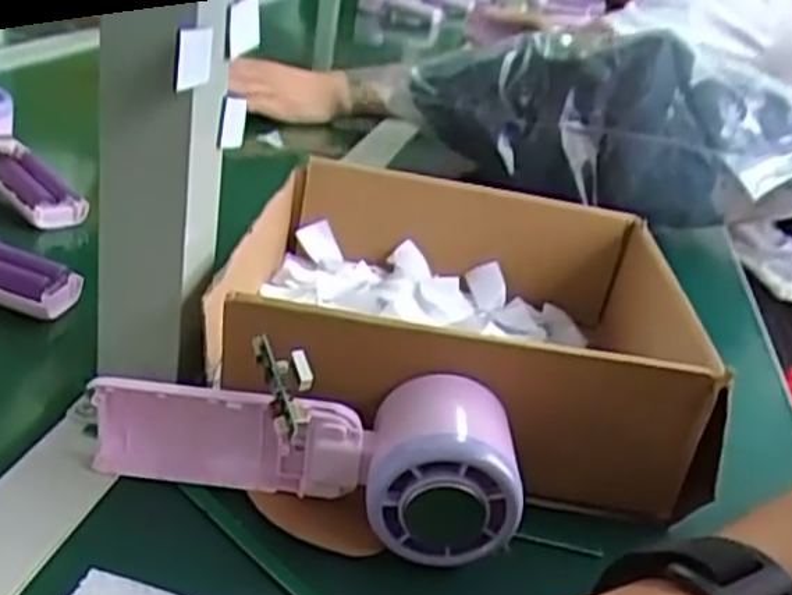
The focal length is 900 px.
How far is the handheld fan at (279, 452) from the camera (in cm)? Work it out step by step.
Edges: (91, 399), (522, 485)
Real size ≈ 17.1 cm
Size in pixels = sqrt((522 - 91)^2 + (485 - 399)^2) = 439 px
Distance from the camera = focal length * real size / size in pixels = 900 * 17.1 / 439 = 35.1 cm
